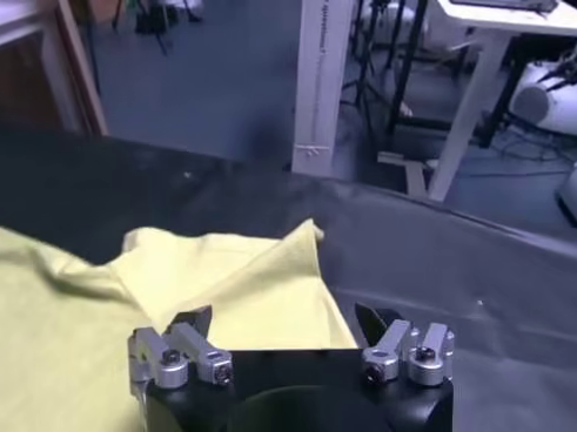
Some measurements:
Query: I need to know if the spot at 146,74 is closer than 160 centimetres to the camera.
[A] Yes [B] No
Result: B
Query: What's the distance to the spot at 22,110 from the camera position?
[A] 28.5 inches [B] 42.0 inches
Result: B
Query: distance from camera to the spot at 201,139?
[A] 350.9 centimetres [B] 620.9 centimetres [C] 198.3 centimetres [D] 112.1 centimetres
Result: C
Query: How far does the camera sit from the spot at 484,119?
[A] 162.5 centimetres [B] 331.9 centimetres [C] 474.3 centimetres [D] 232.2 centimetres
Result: D
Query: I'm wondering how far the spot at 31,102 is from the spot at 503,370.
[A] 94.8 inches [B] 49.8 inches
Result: B
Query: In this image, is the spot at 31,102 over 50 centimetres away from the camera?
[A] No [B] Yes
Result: B
